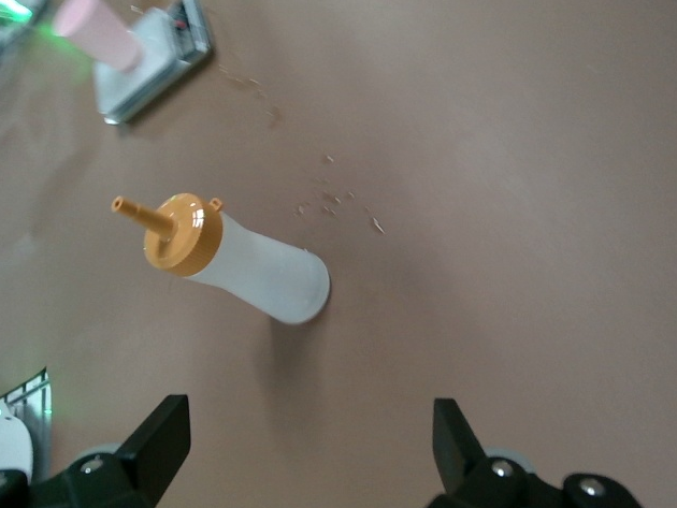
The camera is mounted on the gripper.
- Depth reading at the point at column 8, row 350?
- About 59.9 centimeters.
- In three-dimensional space, how far apart are the point at column 8, row 350 and the point at column 650, row 240?
- About 77.7 centimeters.
- Which is closer: the point at column 92, row 129, the point at column 650, row 240?
- The point at column 650, row 240.
- How much larger is the depth of the point at column 357, row 284 than that of the point at column 445, row 338?
- About 5.0 centimeters.
